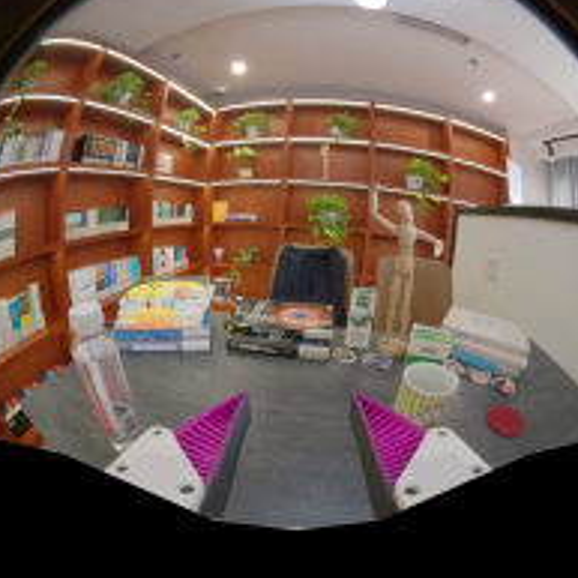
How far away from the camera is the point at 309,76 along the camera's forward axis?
175.5 centimetres

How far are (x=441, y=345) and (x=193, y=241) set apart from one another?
9.257 ft

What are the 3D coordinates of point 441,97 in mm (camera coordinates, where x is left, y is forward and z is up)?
(-1395, 1578, 1799)

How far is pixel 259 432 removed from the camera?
30.9 centimetres

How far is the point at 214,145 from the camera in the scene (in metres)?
2.36

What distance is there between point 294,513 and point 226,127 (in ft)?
10.05

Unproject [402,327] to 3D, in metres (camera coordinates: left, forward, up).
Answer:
(-0.241, 0.516, -0.082)

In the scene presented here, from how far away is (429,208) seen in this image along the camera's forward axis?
222.1 centimetres

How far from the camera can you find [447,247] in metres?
2.12

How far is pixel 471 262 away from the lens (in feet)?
3.34

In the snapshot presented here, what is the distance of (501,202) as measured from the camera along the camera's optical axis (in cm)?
193.0

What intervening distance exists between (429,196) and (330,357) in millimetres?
2163

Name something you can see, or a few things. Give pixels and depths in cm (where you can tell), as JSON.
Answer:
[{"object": "wooden manikin", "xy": [405, 256], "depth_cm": 47.8}, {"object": "small red lid", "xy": [504, 420]}, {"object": "office chair", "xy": [348, 271], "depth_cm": 111.8}, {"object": "white partition", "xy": [546, 274]}, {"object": "small bottle", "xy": [112, 384], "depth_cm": 20.5}, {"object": "grey table", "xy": [297, 402], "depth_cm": 37.4}]

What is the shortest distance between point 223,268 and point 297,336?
8.210 ft

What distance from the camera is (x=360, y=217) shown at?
2.40 m

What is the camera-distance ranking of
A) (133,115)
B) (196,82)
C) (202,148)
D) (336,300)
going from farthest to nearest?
(202,148) → (196,82) → (133,115) → (336,300)

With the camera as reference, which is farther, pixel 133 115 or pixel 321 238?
pixel 321 238

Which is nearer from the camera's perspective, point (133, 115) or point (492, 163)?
point (133, 115)
